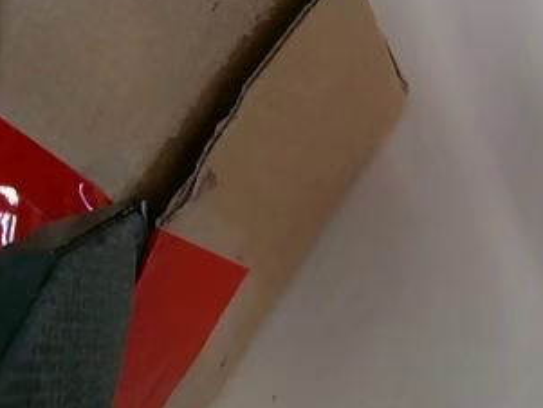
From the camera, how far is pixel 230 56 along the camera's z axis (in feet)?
0.351

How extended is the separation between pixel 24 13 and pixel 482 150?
0.088m

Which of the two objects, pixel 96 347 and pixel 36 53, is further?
pixel 36 53

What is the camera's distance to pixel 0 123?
12.1cm

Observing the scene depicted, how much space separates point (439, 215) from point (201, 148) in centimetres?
5.4

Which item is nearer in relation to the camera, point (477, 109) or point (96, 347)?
point (96, 347)

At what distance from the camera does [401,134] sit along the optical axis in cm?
14.9

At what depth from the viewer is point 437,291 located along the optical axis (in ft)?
0.442

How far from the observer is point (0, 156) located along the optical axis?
119 mm

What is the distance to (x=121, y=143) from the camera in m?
0.110

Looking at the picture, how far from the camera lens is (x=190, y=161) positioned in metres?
0.109

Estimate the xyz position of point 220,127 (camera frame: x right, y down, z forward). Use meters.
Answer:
(-0.007, -0.012, 0.107)

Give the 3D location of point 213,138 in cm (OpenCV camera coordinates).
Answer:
(-0.8, -1.0, 10.7)

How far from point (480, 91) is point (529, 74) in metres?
0.010

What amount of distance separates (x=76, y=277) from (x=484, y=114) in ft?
0.307

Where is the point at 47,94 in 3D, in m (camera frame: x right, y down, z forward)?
(-0.036, -0.018, 0.119)

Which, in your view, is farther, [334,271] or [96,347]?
[334,271]

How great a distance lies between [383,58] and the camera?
5.15 inches

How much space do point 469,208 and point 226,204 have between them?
0.165ft

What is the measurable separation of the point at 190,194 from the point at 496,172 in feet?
0.208

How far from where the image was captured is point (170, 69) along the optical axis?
0.363 ft
